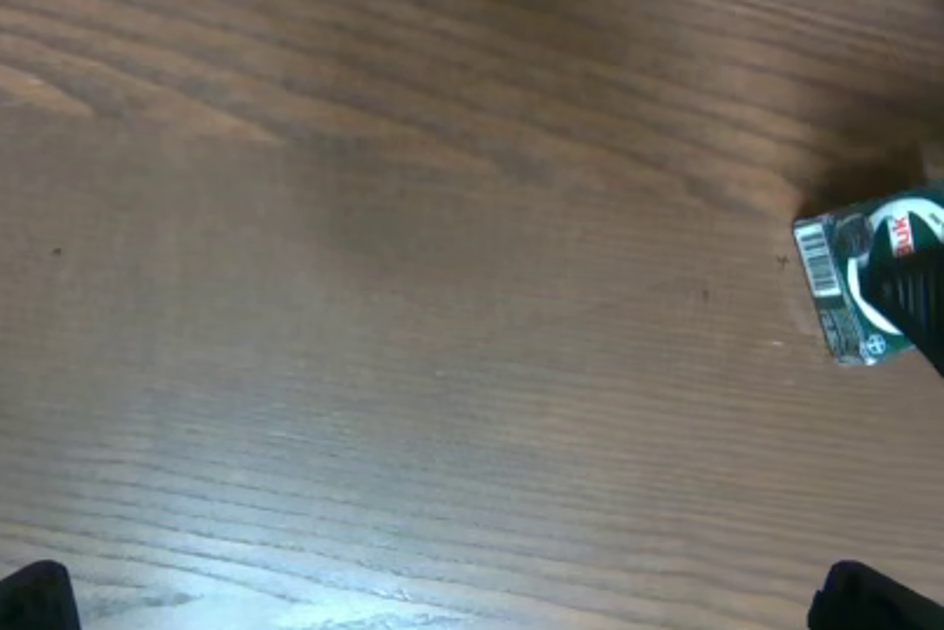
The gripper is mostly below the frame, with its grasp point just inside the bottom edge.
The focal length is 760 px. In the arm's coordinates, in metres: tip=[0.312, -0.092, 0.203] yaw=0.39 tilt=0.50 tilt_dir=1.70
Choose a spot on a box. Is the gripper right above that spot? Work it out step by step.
Box: pixel (874, 230)
Going straight down, the gripper lands at: (367, 437)
Error right in the image: about 0.201 m
Error up in the image: about 0.085 m
Image right, in the arm's axes = (cos(yaw), sin(yaw)) = (cos(0.39), sin(0.39)) = (0.925, 0.380)
Image up, in the arm's axes = (-sin(yaw), cos(yaw)) = (-0.380, 0.925)
Move = error right * image right + error up * image up = 0.201 * (0.925, 0.380) + 0.085 * (-0.380, 0.925) = (0.154, 0.155) m
Goal = tip + move = (0.312, -0.092) + (0.154, 0.155) = (0.466, 0.063) m
Length of the move = sqrt(0.154^2 + 0.155^2) = 0.218 m
Lined up (within 0.02 m)? 0.218 >= 0.02, so no
